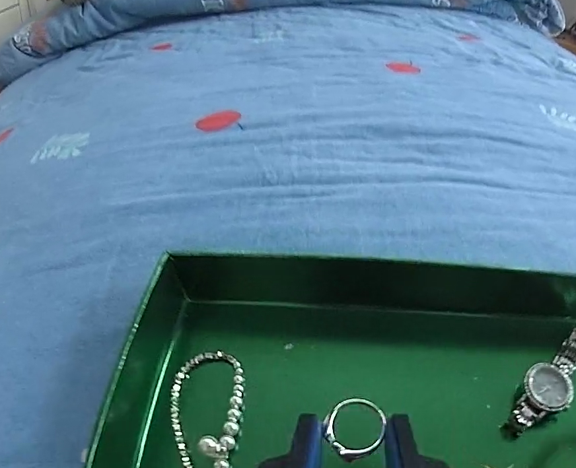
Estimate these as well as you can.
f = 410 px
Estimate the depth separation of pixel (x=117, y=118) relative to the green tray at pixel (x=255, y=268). 234 mm
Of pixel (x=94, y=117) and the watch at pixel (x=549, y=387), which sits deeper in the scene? pixel (x=94, y=117)
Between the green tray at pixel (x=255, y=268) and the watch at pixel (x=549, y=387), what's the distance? 139 mm
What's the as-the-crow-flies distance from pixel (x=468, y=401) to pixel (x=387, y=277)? 65 mm
